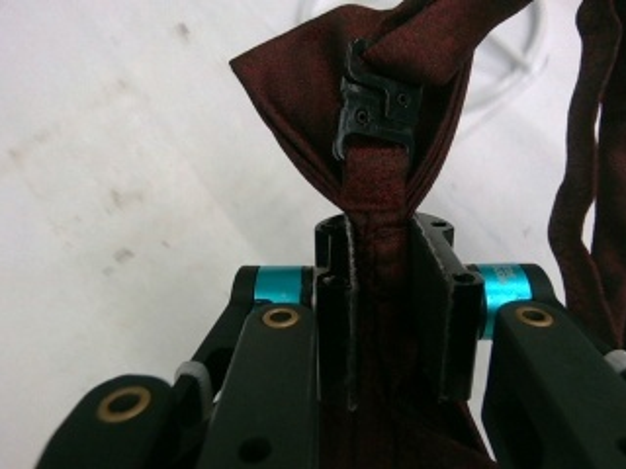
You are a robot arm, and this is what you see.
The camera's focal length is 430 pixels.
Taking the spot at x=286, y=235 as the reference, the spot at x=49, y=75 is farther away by 2.6 in.
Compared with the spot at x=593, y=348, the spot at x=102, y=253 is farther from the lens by 5.9 in.
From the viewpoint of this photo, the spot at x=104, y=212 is 8.6 in away.
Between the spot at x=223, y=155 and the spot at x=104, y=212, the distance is 2.6 in.
